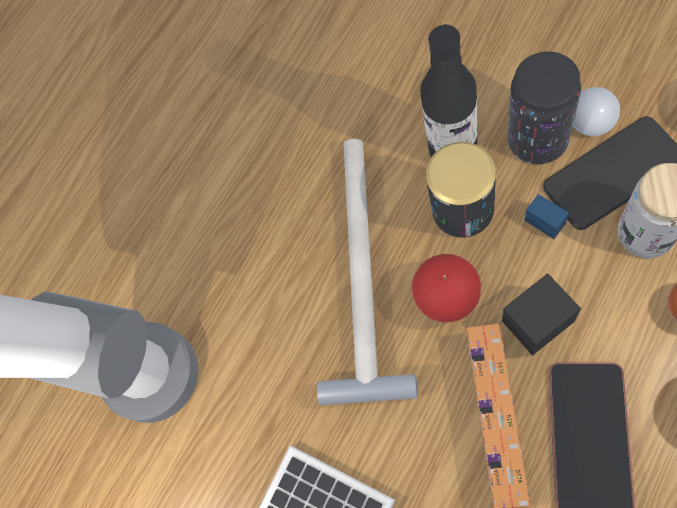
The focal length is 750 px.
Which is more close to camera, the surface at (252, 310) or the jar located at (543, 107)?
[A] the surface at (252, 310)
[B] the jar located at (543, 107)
[B]
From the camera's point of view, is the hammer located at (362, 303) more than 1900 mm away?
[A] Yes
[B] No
[B]
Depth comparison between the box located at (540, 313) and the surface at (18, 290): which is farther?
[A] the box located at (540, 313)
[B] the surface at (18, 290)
[B]
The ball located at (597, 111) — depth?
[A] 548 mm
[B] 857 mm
[B]
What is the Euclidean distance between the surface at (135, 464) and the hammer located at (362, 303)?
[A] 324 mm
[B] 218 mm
[A]
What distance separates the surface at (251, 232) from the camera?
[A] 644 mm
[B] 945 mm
[B]
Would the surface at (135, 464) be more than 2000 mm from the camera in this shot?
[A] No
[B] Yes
[A]
